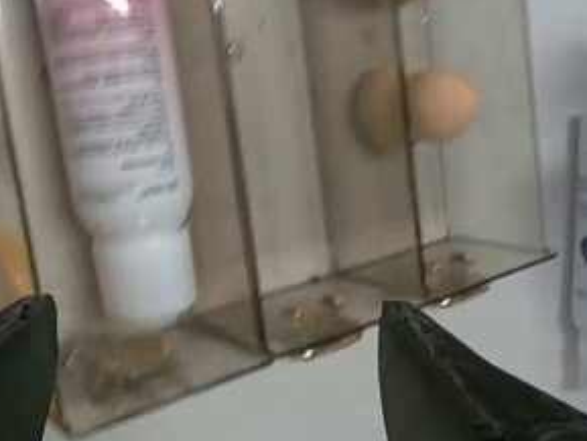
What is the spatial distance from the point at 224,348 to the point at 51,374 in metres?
0.15

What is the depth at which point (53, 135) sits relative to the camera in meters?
0.30

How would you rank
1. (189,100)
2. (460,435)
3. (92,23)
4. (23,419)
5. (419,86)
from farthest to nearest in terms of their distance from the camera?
1. (419,86)
2. (189,100)
3. (92,23)
4. (23,419)
5. (460,435)

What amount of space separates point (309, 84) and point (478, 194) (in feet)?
0.35

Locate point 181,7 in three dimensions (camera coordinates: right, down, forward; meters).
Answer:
(-0.041, -0.078, 0.291)

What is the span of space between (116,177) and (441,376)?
7.33 inches

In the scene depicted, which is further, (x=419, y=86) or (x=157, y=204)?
(x=419, y=86)

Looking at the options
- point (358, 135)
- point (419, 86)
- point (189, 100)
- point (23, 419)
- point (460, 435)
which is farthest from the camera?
point (358, 135)

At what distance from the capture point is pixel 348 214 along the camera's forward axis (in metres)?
0.39

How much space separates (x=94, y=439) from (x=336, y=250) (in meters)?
0.14

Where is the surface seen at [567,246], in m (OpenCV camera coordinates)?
(0.163, 0.016, 0.485)

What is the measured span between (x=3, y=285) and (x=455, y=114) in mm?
200

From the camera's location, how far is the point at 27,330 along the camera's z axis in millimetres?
127

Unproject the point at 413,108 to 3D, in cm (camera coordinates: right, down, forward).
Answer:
(5.2, -4.9, 35.2)

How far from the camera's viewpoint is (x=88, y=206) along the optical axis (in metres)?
0.28

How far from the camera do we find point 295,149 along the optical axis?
14.35 inches

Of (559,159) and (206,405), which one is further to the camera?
(559,159)

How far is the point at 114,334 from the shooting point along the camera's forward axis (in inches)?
11.80

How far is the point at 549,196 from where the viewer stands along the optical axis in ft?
1.55

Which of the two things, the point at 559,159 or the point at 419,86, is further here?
the point at 559,159

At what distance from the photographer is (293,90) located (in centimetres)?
36.1

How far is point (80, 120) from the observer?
26.7 centimetres

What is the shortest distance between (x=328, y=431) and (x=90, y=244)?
0.513 ft
